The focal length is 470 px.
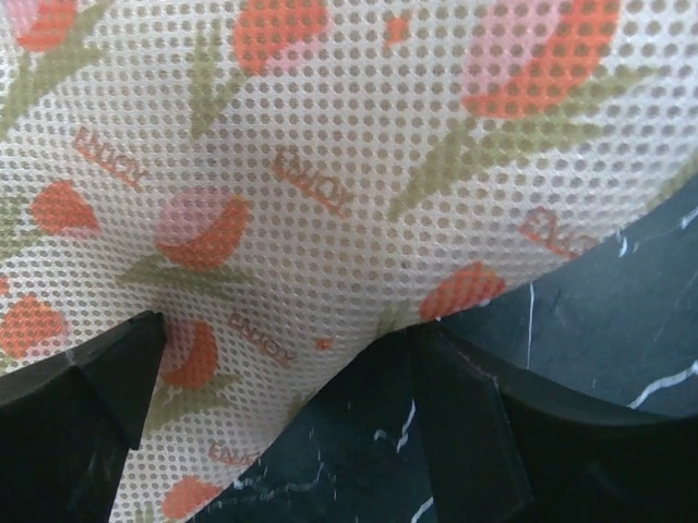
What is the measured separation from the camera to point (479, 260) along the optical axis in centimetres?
10.6

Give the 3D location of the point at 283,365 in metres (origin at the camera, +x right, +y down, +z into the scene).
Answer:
(-0.019, 0.029, 0.130)

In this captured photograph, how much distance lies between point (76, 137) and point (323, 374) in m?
0.092

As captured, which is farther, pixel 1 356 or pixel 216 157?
pixel 1 356

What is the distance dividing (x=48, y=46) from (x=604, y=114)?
128 mm

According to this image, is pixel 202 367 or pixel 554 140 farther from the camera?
pixel 202 367

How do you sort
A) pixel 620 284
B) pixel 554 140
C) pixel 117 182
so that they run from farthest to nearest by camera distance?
pixel 620 284, pixel 117 182, pixel 554 140

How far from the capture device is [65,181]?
123mm

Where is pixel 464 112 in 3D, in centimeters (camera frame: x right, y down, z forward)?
(2.3, -3.0, 9.8)

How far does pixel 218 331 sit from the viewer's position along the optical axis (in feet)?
0.438

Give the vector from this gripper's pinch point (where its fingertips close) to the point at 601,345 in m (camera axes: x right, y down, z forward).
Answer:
(0.098, 0.007, 0.002)

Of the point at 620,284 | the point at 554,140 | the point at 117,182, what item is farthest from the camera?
the point at 620,284

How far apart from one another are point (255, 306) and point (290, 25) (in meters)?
0.069

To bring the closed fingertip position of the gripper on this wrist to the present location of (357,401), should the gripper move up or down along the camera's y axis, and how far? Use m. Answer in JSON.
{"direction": "down", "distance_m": 0.030}

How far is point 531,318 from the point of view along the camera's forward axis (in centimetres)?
15.0

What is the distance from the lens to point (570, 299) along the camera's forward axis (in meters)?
0.147

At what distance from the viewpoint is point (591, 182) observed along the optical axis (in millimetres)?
97

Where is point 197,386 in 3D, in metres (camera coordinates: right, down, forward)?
(-0.046, 0.038, 0.140)

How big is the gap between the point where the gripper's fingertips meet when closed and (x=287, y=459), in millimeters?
61

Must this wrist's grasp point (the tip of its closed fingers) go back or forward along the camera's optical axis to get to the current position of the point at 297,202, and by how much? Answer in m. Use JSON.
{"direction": "back", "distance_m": 0.035}

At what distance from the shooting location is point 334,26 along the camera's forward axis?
0.101 metres

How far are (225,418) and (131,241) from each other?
0.197ft

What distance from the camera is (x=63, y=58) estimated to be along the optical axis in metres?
0.113

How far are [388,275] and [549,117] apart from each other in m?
0.046

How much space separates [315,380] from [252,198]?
0.177ft

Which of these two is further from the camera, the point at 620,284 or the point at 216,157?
the point at 620,284

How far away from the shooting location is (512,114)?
0.313ft
